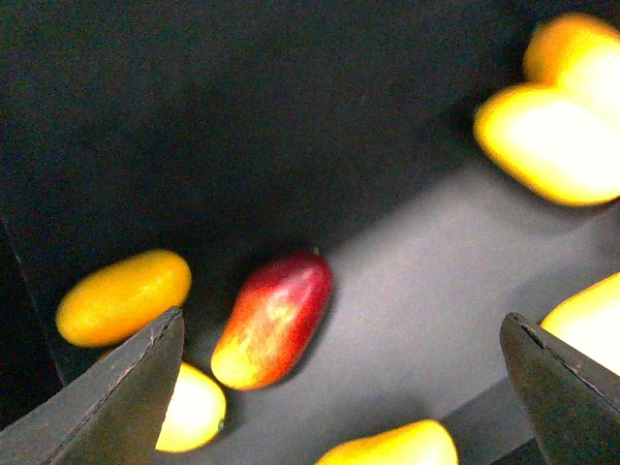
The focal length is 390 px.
How far is it from the red mango @ column 273, row 321 over to pixel column 290, row 421?

approx. 8.9 cm

I want to know how far pixel column 290, row 421 is from the camera.

approx. 30.0 cm

Please report the distance between the lens and pixel column 94, row 195.

approx. 38.6 cm

Give the depth of the red mango @ column 273, row 321 relative to the camera.

approx. 27.3 cm

Checking: how far is pixel column 437, row 382 from pixel column 534, row 73?

approx. 25.9 cm

is pixel column 36, row 350 further away than 60 cm from cam

no

Need depth of pixel column 534, row 73 from the camera.

approx. 31.1 cm

